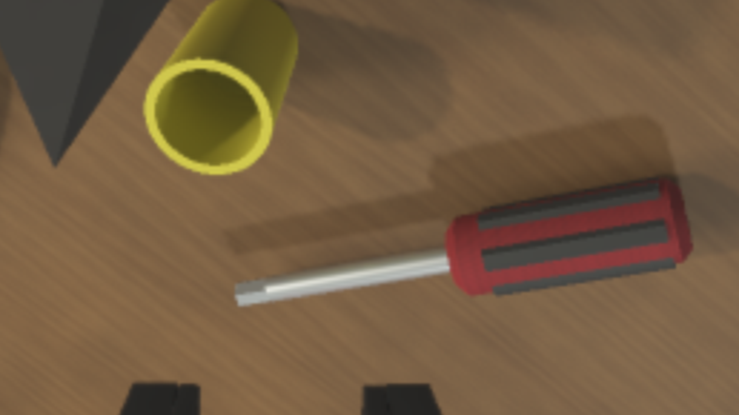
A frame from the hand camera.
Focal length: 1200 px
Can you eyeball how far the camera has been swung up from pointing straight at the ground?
34°.

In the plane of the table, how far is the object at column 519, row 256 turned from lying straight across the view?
17°.

